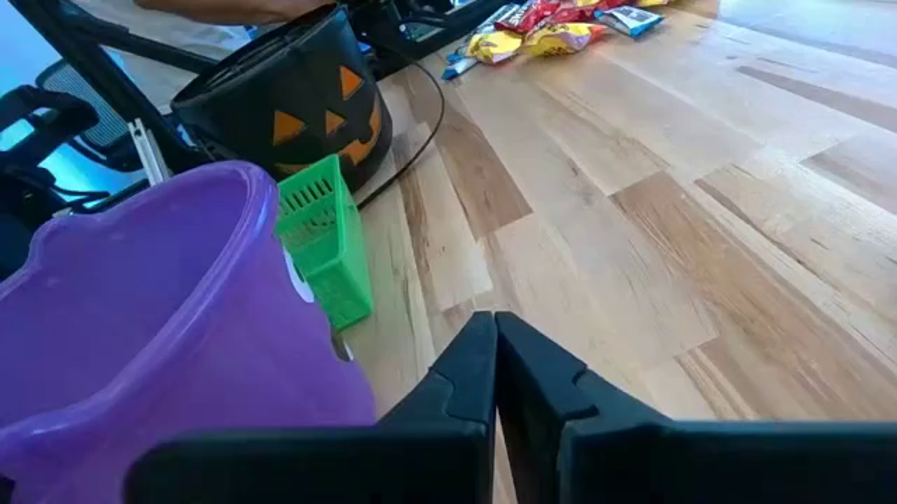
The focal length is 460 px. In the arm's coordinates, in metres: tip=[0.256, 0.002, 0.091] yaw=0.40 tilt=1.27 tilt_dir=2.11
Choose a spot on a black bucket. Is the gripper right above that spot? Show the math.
Black bucket: pixel (285, 107)
Spot straight below the gripper: (595, 499)
Gap right in the picture ~ -0.157 m
Gap up in the picture ~ 0.275 m
Picture right, in the arm's axes = (cos(yaw), sin(yaw)) = (cos(0.40), sin(0.40)) = (0.921, 0.389)
Picture up, in the arm's axes = (-sin(yaw), cos(yaw)) = (-0.389, 0.921)
Move = gap right * picture right + gap up * picture up = -0.157 * (0.921, 0.389) + 0.275 * (-0.389, 0.921) = (-0.252, 0.192) m
New position = tip + move = (0.256, 0.002) + (-0.252, 0.192) = (0.004, 0.194) m
Length of the move = sqrt((-0.252)**2 + 0.192**2) = 0.317 m
Lined up (within 0.02 m)? 0.317 >= 0.02, so no
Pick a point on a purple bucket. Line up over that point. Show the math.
Purple bucket: pixel (166, 329)
Spot straight below the gripper: (595, 499)
Gap right in the picture ~ -0.079 m
Gap up in the picture ~ 0.002 m
Picture right, in the arm's axes = (cos(yaw), sin(yaw)) = (cos(0.40), sin(0.40)) = (0.921, 0.389)
Picture up, in the arm's axes = (-sin(yaw), cos(yaw)) = (-0.389, 0.921)
Move = gap right * picture right + gap up * picture up = -0.079 * (0.921, 0.389) + 0.002 * (-0.389, 0.921) = (-0.074, -0.029) m
New position = tip + move = (0.256, 0.002) + (-0.074, -0.029) = (0.182, -0.027) m
Length of the move = sqrt((-0.074)**2 + (-0.029)**2) = 0.079 m
Lined up before moving (within 0.02 m)? 0.079 >= 0.02, so no
